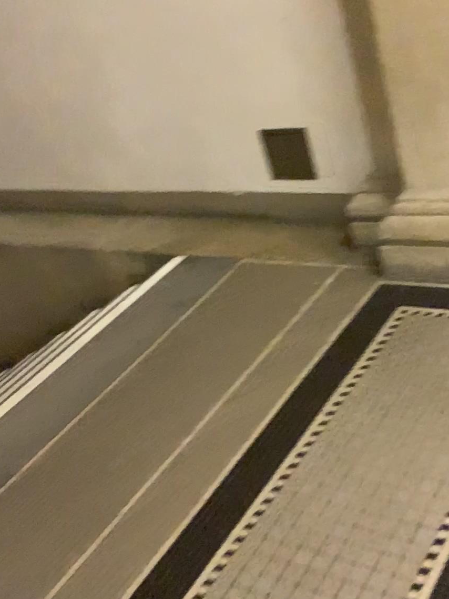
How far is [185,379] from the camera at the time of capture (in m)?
2.53

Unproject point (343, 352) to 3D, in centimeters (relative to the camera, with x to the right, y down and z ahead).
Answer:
(34, 15, 239)

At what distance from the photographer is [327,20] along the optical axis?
270 centimetres

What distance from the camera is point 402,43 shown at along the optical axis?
2290 millimetres

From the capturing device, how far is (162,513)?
2037 millimetres

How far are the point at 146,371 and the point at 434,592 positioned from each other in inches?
49.6

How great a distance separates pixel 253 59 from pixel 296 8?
0.28m

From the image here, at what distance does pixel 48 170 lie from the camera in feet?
13.1

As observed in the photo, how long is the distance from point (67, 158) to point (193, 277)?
1.12 m

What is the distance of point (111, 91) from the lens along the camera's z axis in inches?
136

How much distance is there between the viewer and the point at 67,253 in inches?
150

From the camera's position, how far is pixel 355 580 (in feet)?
5.57

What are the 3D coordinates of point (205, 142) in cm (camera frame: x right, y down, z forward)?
(-8, -63, 332)

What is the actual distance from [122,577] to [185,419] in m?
0.54

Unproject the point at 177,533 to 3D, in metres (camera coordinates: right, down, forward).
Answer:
(-0.11, 0.54, 1.96)

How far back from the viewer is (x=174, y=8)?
3.03 m
